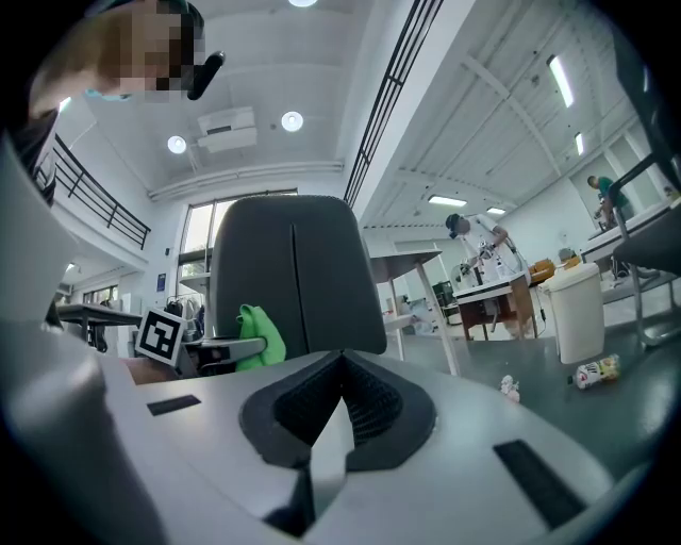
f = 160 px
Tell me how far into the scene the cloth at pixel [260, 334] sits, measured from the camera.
Around 9.9 in.
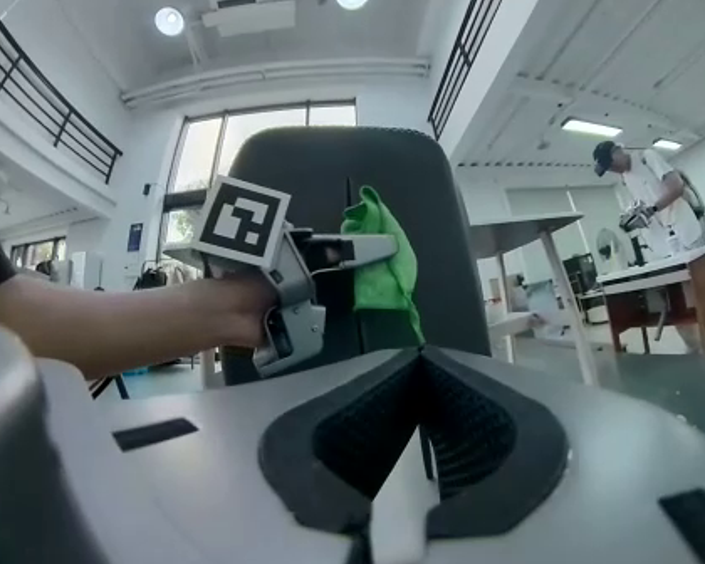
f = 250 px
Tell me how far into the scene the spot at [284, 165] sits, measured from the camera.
Around 12.6 in.
